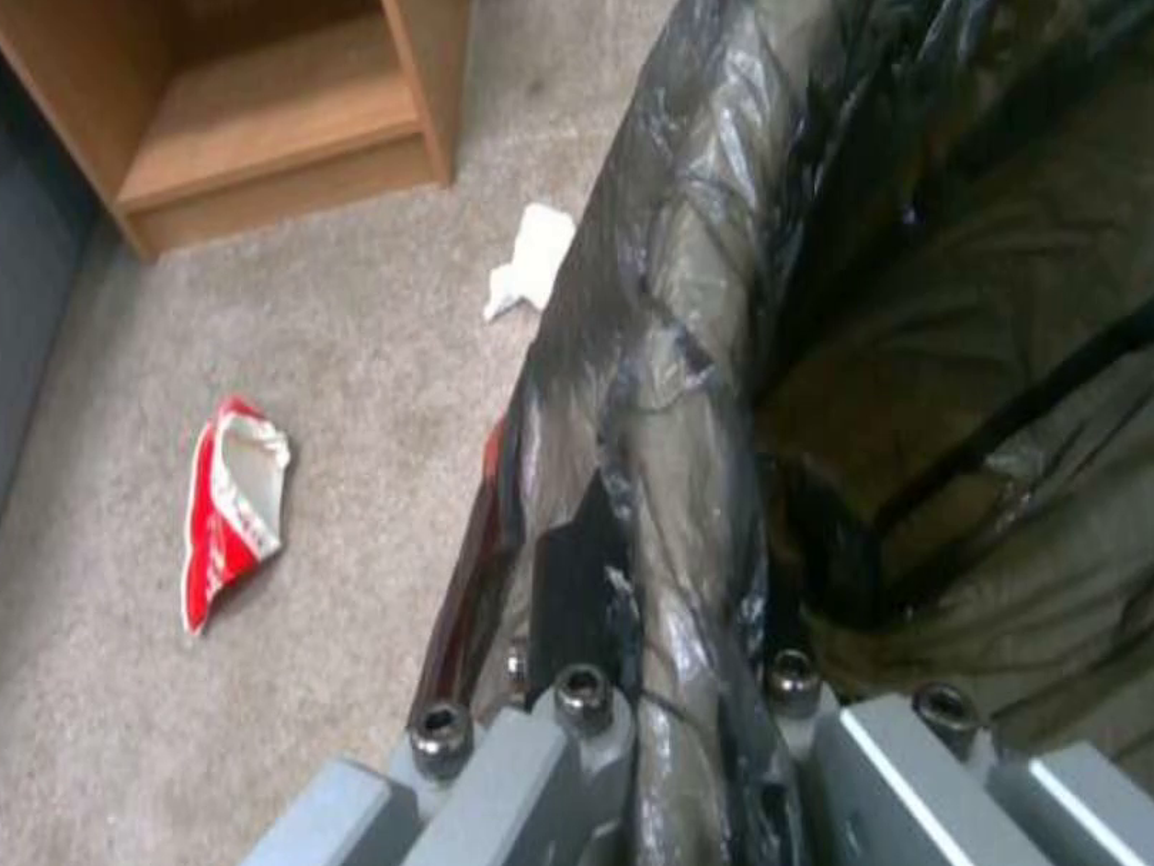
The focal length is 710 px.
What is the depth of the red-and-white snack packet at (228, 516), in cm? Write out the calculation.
Physical size: about 8.0 cm
Opposite edges: (188, 512), (281, 523)
Size in pixels = sqrt((281 - 188)^2 + (523 - 512)^2) = 94 px
Distance = focal length * physical size / size in pixels = 710 * 8.0 / 94 = 60.4 cm
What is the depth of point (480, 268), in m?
0.729
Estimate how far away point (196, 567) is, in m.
0.602
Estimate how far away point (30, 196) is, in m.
0.802
